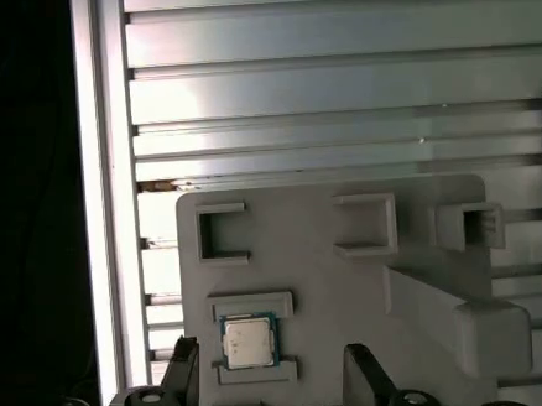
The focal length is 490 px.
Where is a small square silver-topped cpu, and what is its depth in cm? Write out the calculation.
Location: (246, 337)
Edge pixels: (223, 343), (275, 339)
Size in pixels = √((275 - 223)² + (343 - 339)²) = 52 px
Physical size ≈ 3.5 cm
Distance from the camera = focal length · physical size / size in pixels = 490 · 3.5 / 52 = 33.0 cm
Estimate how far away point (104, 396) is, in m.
0.343
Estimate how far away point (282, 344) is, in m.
0.343
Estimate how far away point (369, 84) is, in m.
0.348
